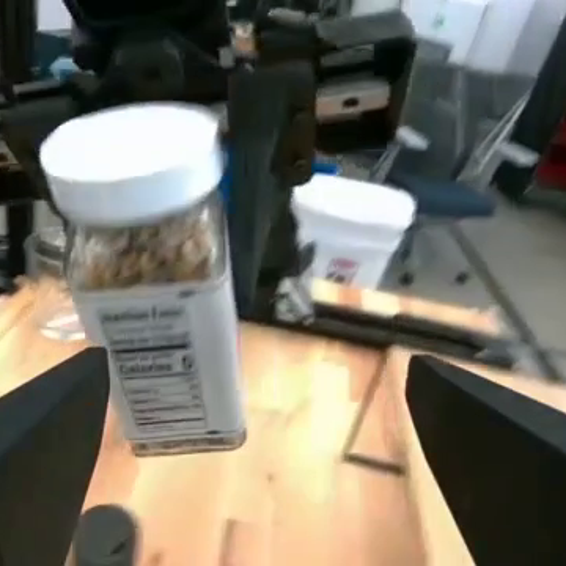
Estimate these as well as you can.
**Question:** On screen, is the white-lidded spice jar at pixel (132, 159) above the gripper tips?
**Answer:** Yep.

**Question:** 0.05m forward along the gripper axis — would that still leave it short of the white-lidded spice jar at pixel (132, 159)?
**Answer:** Nope.

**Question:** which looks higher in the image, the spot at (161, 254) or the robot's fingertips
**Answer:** The spot at (161, 254) is higher in the image.

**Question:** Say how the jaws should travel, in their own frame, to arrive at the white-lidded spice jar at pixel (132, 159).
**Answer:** The gripper should go 0.029m to the left, 0.042m up and 0.023m forward.

